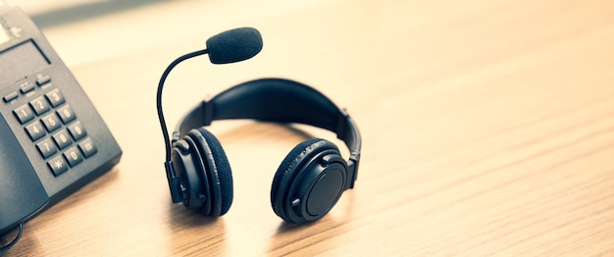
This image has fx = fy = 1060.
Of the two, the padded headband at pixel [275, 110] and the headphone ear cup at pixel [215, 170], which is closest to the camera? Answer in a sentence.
It looks like the headphone ear cup is nearer.
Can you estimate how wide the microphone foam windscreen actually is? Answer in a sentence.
I'd put it at 2.7 centimeters.
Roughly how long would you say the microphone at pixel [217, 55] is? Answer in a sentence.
It's 15.3 centimeters long.
